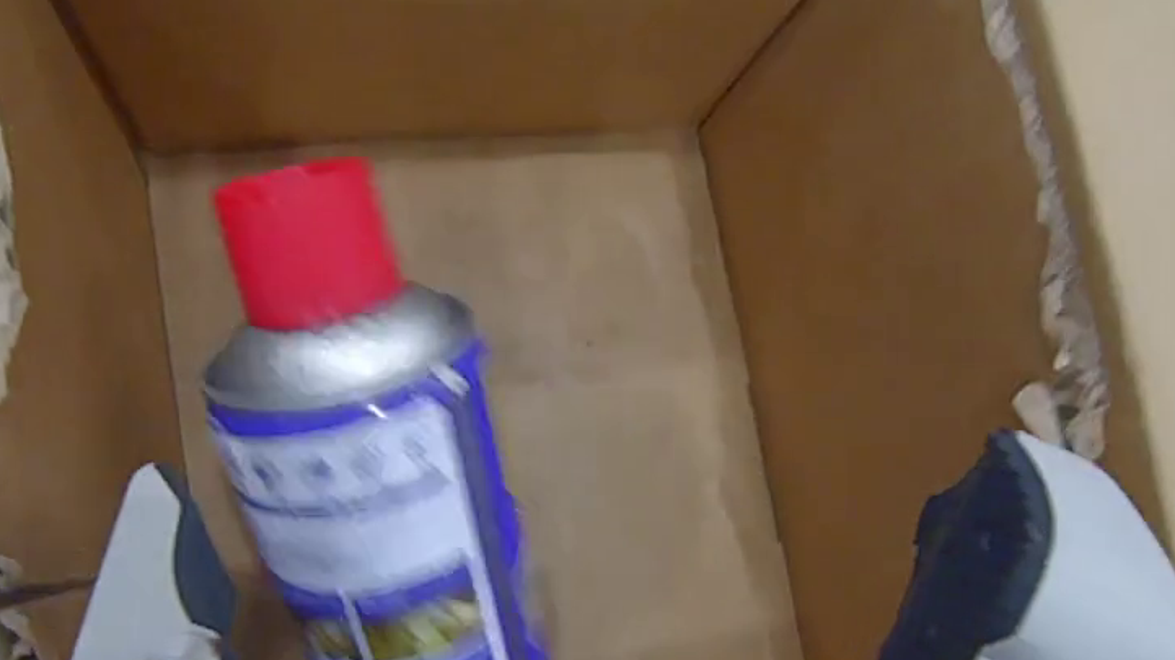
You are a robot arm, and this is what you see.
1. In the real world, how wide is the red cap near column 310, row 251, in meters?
0.031 m
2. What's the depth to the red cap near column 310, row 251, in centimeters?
15.2 cm
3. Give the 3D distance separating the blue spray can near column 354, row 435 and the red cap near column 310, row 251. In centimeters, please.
3.7 cm
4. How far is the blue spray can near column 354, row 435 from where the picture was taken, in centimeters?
15.4 cm
